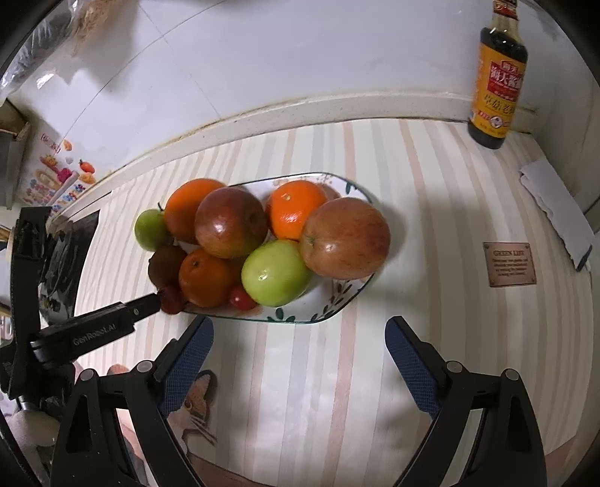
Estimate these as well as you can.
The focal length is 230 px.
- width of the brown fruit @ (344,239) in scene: 6.2 centimetres
